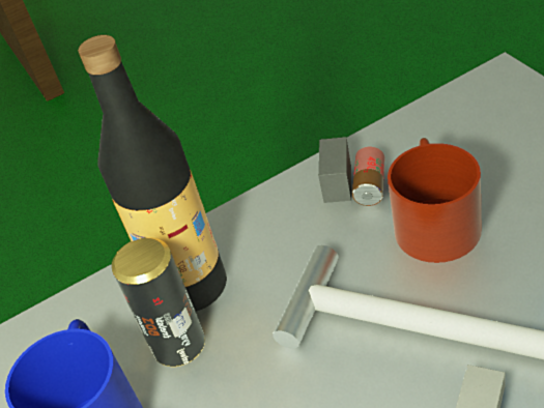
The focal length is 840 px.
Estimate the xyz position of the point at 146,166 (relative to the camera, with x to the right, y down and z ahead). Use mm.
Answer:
(-108, -32, 726)

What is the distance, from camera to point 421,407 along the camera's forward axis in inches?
28.85

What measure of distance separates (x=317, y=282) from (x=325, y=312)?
0.100 feet

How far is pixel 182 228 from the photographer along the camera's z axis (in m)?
0.782

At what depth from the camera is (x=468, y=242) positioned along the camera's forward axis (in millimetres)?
834

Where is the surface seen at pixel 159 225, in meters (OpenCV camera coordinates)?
(-0.103, 0.019, 0.768)

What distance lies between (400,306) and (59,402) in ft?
1.070

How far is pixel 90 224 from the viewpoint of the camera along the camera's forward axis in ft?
6.367

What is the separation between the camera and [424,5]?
231.8 cm

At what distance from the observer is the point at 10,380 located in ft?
2.324

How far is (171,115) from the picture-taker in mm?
2176

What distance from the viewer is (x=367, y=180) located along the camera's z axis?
897 mm

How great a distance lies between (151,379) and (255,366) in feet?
0.331
